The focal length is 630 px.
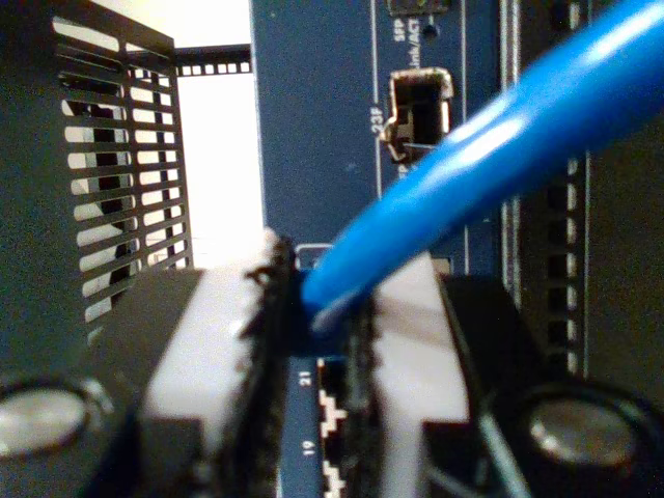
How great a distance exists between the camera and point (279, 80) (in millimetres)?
121

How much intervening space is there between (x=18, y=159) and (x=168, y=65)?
24.0cm

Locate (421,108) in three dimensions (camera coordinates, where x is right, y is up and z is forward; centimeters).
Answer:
(1.6, 2.6, 12.0)

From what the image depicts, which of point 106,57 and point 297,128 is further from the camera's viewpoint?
point 106,57

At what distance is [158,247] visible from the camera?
1.594 feet

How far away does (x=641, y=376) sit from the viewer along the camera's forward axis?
0.11 metres

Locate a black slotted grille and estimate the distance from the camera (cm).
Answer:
(115, 167), 40.7 cm

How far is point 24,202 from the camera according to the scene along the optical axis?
12.33 inches

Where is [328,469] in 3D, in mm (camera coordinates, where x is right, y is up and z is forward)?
(-2, -48, 135)

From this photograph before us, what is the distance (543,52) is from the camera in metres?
0.11

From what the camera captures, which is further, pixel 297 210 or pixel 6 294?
pixel 6 294

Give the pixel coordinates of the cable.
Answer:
(488, 156)

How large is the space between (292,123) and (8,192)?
232mm

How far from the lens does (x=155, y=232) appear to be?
48.9 cm

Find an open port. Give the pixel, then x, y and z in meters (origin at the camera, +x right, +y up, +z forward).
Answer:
(417, 104), at (0.015, 0.027, 0.120)

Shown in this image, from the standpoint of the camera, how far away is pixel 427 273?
0.09 meters

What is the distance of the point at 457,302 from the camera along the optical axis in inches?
3.33

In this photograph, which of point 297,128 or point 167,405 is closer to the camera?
point 167,405

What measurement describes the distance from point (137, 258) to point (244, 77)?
391 mm

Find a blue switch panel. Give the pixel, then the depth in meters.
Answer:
[323, 136], 0.122 meters

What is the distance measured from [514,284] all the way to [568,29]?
44 millimetres
